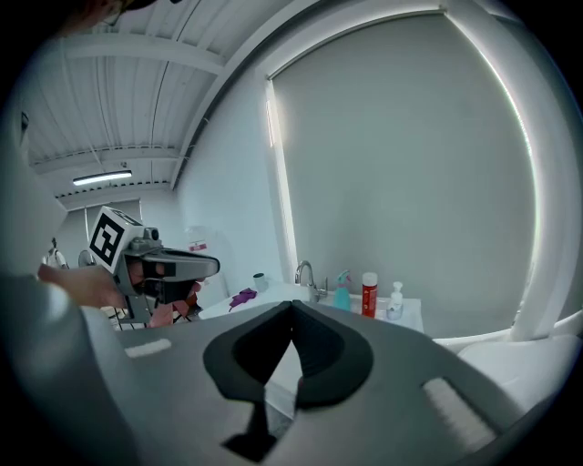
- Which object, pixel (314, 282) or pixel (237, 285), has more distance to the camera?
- pixel (237, 285)
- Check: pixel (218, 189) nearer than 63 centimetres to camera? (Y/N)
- N
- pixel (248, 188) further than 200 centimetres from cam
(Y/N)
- N
